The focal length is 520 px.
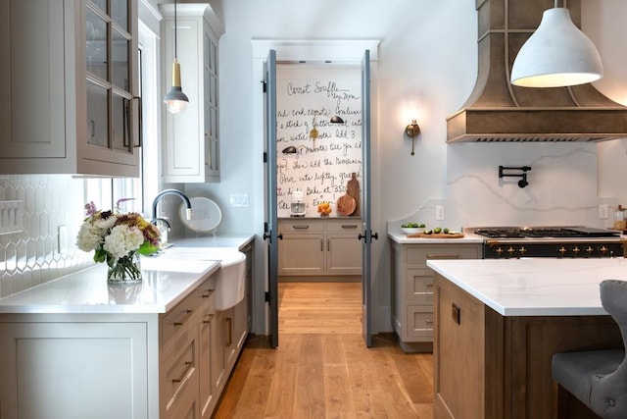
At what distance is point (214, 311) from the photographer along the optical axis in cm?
262

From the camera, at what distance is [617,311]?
1.42m

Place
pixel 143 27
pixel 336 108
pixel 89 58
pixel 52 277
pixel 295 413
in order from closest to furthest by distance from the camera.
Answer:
pixel 89 58, pixel 52 277, pixel 295 413, pixel 143 27, pixel 336 108

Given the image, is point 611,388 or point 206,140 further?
point 206,140

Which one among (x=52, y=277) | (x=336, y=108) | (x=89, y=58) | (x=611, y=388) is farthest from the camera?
(x=336, y=108)

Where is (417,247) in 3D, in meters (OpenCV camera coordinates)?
(0.76, 0.28, 3.83)

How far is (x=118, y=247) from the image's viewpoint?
6.15 ft

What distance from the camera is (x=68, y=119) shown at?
5.46 ft

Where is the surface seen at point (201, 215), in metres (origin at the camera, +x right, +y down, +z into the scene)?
(-0.84, 0.04, 3.93)

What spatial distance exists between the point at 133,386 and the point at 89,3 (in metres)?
1.28

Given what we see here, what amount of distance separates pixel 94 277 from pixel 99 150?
0.65m

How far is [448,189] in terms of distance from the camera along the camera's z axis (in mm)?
4301

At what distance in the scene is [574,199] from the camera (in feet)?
14.2

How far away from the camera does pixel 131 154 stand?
2.17m

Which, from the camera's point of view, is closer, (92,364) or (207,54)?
(92,364)

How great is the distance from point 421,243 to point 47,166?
2.73m

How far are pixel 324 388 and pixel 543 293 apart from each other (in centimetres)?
172

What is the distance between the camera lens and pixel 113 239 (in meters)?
1.87

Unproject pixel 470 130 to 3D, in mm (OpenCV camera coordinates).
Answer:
(1138, -567, 3785)

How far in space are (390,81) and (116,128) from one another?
2757 mm

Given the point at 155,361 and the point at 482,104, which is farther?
the point at 482,104

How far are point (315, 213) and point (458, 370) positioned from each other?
4.76m

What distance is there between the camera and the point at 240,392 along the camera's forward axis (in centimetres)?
309
